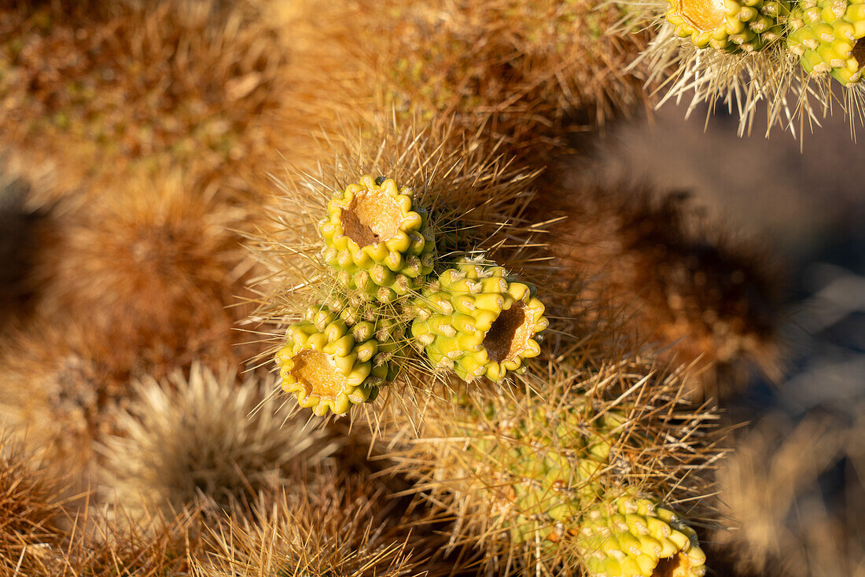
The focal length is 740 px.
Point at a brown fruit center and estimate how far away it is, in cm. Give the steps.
Location: (371, 217)
Edges: (343, 229), (399, 205)
Apparent span = √((399 - 343)² + (229 - 205)²) = 61 px
Physical span ≈ 1.4 cm
Depth = focal length × physical span / apparent span = 740 × 1.4 / 61 = 17.0 cm
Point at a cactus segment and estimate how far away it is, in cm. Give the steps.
Location: (478, 321)
Edges: (416, 310), (542, 329)
Apparent span = √((542 - 416)² + (329 - 310)²) = 127 px
Physical span ≈ 2.8 cm
Depth = focal length × physical span / apparent span = 740 × 2.8 / 127 = 16.3 cm
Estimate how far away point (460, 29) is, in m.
0.248
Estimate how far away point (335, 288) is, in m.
0.173
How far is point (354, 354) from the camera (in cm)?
16.3
